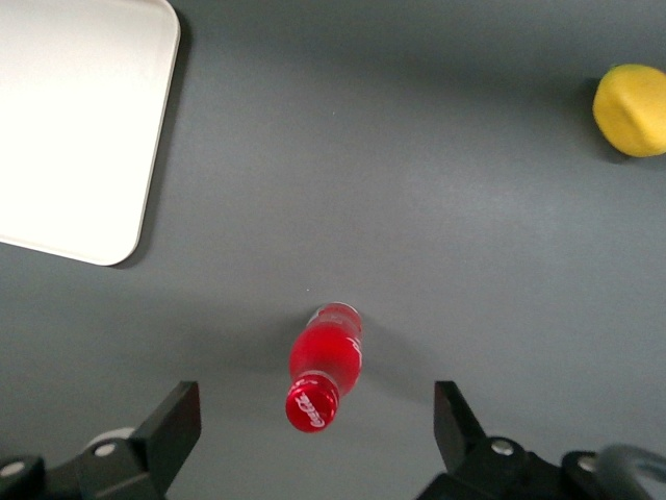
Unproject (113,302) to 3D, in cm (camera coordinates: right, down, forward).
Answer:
(-22.6, 5.3, 40.2)

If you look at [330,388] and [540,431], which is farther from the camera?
[540,431]

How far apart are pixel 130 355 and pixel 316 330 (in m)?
0.23

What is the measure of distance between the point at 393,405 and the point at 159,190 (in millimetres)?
315

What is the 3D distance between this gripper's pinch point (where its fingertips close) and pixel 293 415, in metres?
0.06

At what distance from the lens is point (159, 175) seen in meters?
0.40

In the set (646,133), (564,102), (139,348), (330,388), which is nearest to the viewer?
(330,388)

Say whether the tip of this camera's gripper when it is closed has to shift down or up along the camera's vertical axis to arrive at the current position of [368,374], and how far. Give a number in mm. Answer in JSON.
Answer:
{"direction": "down", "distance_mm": 68}

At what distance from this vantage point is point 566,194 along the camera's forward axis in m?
0.38

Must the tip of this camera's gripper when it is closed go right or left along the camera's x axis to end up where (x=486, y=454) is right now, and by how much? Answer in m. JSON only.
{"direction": "right", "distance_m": 0.044}

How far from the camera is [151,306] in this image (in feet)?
1.31

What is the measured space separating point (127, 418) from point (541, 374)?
1.366 feet

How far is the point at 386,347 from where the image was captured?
39.2 cm

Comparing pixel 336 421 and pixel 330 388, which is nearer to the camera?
pixel 330 388

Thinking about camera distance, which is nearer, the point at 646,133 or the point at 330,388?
the point at 330,388

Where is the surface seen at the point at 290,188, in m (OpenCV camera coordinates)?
(-0.046, -0.061, 0.390)

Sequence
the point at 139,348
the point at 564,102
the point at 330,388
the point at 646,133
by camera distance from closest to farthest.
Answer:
the point at 330,388
the point at 646,133
the point at 564,102
the point at 139,348

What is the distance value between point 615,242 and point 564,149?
0.10 m

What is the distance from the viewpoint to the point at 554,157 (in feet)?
1.25

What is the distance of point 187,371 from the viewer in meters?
0.40

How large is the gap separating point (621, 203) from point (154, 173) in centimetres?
45.4

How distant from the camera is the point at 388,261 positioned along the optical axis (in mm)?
389

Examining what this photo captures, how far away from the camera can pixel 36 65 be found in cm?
39.7

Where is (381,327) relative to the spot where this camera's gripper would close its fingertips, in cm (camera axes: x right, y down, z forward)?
(5.2, 2.2, 23.7)

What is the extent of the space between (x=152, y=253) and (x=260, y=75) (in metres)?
0.20

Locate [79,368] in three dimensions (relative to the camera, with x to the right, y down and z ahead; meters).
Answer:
(-0.264, 0.120, 0.406)

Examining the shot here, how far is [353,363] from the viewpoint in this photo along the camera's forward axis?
0.869ft
